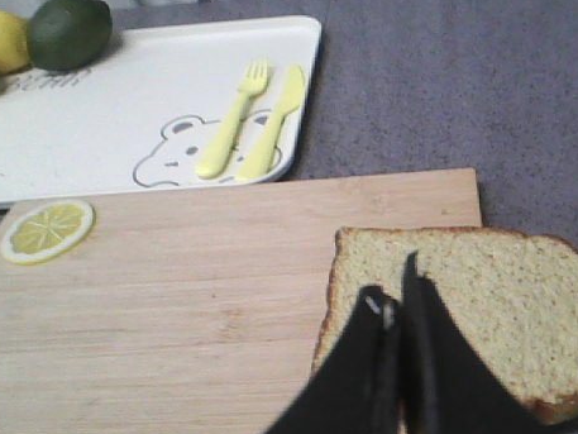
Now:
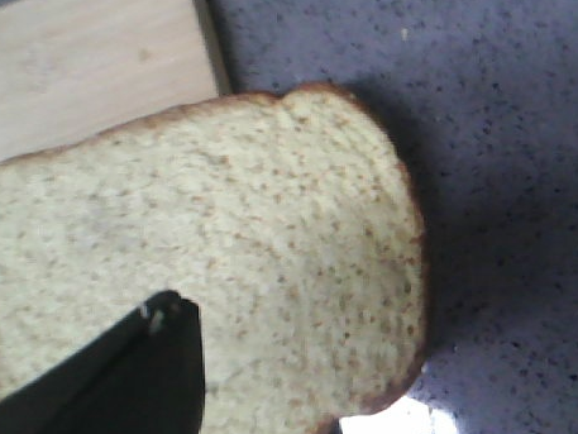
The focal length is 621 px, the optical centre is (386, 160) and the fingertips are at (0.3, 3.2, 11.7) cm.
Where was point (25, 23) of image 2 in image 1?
[380, 184]
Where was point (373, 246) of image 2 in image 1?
[575, 319]
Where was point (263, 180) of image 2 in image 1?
[513, 270]
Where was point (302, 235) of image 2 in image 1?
[532, 301]
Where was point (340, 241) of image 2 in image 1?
[555, 311]
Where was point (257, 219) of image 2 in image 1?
[505, 287]
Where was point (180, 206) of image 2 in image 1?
[461, 270]
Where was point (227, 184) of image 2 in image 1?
[491, 266]
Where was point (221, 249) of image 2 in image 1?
[481, 295]
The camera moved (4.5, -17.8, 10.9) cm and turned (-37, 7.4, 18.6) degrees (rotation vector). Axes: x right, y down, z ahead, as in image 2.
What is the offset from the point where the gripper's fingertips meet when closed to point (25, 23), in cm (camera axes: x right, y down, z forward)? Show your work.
In image 1: (380, 184)
Lens distortion: small
With the camera's turn undone = (380, 184) rotated by (37, -7.4, -18.6) degrees = (221, -249)
Parallax in y = -249 - 23 = -272 px
Pixels from centre = -249 - 160 = -409 px
Depth = (focal length · move down - pixels from centre · move ahead) / parallax = (621 · (-17.8) - (-409) · 10.9) / (-272) = (-11053.8 - (-4458.1)) / (-272) = -6595.7 / (-272) = 24.2 cm
Right of the camera ≈ -13.9 cm
Down from the camera ≈ -5.3 cm
From the fingertips = (right, down, depth) - fingertips = (-13.9, -5.3, 24.2) - (0.3, 3.2, 11.7) = (-14.2, -8.5, 12.5) cm
Between the fingers? no
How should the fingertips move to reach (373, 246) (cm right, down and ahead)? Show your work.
In image 1: (575, 319)
Lens distortion: small
With the camera's turn undone = (575, 319) rotated by (37, -7.4, -18.6) degrees = (473, -152)
Parallax in y = -152 - 246 = -398 px
Pixels from centre = -152 - 160 = -312 px
Depth = (focal length · move down - pixels from centre · move ahead) / parallax = (621 · (-17.8) - (-312) · 10.9) / (-398) = (-11053.8 - (-3400.8)) / (-398) = -7653 / (-398) = 19.2 cm
Right of the camera = (x - centre x) · depth / focal length = (373 - 386) · 19.2 / 621 = -0.4 cm
Down from the camera = (y - centre y) · depth / focal length = (246 - 160) · 19.2 / 621 = 2.7 cm
From the fingertips = (right, down, depth) - fingertips = (-0.4, 2.7, 19.2) - (0.3, 3.2, 11.7) = (-0.7, -0.5, 7.5) cm
Between the fingers? no
